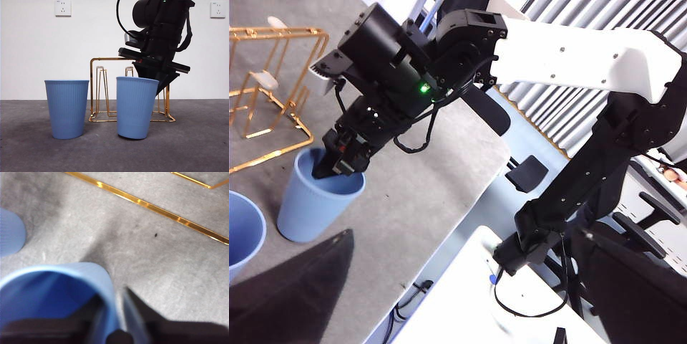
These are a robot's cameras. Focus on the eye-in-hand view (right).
1. Quick one: depth of the held cup @ (311,207)? I need it in mm.
368
2. Quick one: depth of the spot at (356,331)? I need it in mm.
398
3. Quick one: depth of the spot at (385,166)? I need it in mm.
613
4. Quick one: depth of the spot at (464,258)? I need it in mm.
582
5. Quick one: depth of the spot at (458,169)? I need it in mm.
750
6. Quick one: depth of the spot at (349,179)? I need it in mm.
417
7. what is distance between the spot at (632,276) and the spot at (458,169)
I need it in mm.
660
